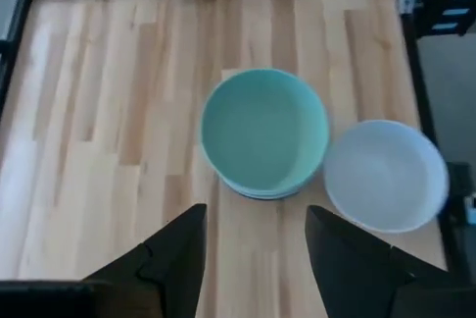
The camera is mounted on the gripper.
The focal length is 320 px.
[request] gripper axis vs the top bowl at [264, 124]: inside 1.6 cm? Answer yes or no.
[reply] No.
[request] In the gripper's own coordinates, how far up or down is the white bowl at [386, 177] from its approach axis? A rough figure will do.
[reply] 12 cm down.
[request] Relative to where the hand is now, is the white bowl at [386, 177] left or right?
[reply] Right.
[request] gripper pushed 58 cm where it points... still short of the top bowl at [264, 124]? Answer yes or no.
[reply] No.
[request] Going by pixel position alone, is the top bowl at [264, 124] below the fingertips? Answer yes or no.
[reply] No.
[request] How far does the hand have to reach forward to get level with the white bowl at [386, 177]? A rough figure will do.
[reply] 33 cm.
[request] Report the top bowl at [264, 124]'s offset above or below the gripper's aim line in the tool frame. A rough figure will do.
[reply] 3 cm down.
